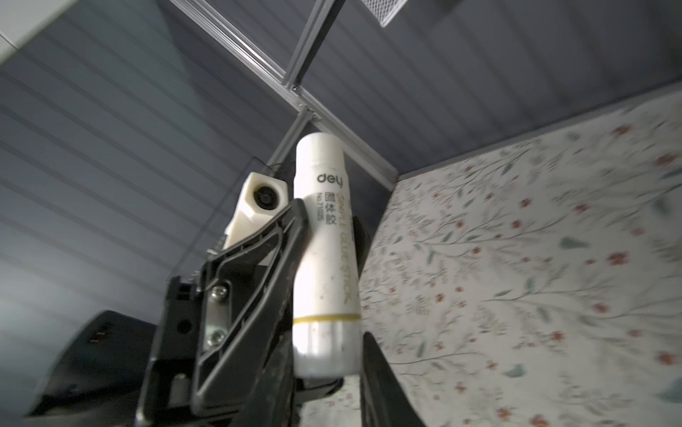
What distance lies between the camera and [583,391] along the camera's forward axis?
0.815 ft

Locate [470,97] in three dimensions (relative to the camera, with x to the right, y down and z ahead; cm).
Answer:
(30.2, -22.1, 50.8)

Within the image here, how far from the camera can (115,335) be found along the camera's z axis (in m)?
0.159

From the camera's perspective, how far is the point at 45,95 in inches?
20.44

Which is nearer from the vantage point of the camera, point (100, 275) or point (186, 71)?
point (100, 275)

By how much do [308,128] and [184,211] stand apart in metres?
0.420

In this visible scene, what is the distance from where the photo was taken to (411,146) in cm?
72.0

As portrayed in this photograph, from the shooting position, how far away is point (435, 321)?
1.399 ft

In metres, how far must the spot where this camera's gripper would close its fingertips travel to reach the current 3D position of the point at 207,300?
0.064

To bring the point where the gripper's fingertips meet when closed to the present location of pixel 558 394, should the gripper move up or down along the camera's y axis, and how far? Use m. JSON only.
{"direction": "down", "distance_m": 0.141}

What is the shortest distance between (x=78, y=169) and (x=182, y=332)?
0.651 metres

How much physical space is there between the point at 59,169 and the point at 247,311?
0.709 meters

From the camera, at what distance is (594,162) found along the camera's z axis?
34.9cm

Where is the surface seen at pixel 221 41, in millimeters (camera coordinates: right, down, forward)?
(-305, -443, 677)

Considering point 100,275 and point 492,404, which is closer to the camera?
point 492,404

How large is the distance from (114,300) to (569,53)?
96.6 centimetres

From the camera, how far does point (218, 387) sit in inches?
3.47

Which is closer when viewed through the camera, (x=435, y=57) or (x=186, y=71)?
(x=435, y=57)

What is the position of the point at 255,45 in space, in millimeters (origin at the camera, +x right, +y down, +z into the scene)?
(-209, -437, 686)

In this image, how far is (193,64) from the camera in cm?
65.0

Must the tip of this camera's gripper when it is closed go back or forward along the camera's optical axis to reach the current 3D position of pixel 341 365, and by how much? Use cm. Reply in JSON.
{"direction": "back", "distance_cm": 2.5}

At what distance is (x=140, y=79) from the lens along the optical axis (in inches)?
23.46

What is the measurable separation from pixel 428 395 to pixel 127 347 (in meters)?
0.405

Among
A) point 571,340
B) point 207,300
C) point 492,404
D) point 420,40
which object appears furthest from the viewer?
point 420,40

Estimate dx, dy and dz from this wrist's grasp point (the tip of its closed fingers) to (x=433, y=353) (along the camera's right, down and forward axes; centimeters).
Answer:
(17.7, 17.7, 30.5)

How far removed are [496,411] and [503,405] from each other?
12 millimetres

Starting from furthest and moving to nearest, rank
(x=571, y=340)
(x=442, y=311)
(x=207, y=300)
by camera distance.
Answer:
(x=442, y=311), (x=571, y=340), (x=207, y=300)
